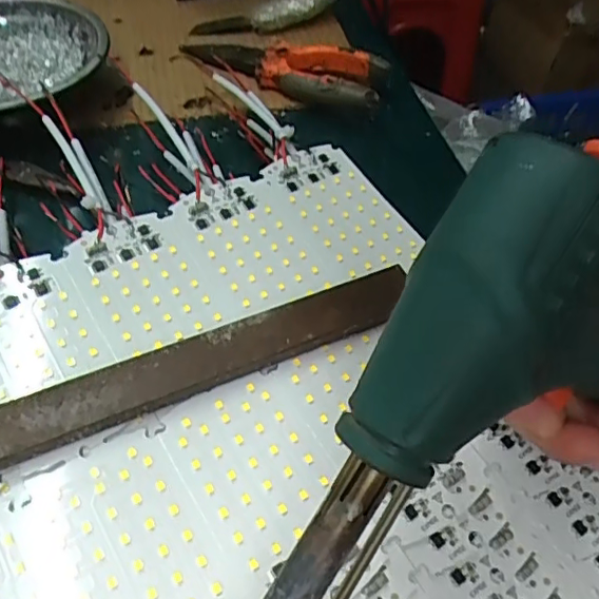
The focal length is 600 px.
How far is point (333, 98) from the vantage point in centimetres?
39.3

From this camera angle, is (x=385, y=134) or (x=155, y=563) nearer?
(x=155, y=563)

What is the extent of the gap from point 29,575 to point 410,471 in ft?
0.44

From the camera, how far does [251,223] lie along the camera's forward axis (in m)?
0.28

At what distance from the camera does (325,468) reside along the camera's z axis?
0.22 m

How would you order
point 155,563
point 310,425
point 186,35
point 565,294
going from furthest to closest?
point 186,35 → point 310,425 → point 155,563 → point 565,294

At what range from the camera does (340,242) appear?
0.926 ft

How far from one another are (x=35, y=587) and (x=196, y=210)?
16.4 centimetres

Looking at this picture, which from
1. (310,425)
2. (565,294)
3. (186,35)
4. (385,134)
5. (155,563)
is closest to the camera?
(565,294)

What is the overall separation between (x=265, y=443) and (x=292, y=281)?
0.246ft

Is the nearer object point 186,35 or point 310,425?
point 310,425

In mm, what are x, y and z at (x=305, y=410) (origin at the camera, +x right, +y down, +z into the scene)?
(2, 43, 235)

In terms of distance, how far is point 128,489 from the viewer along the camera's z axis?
213mm

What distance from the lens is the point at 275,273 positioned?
0.27 meters

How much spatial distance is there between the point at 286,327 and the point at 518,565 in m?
0.12

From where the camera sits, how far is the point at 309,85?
398mm

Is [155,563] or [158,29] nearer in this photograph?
[155,563]

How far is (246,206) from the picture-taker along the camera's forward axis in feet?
0.94

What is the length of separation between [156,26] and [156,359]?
32.3 cm

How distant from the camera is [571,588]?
0.712 ft

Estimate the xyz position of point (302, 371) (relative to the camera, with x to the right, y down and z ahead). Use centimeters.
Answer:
(0.1, 2.9, 24.5)

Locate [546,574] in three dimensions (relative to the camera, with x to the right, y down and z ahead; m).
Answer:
(0.089, 0.099, 0.217)
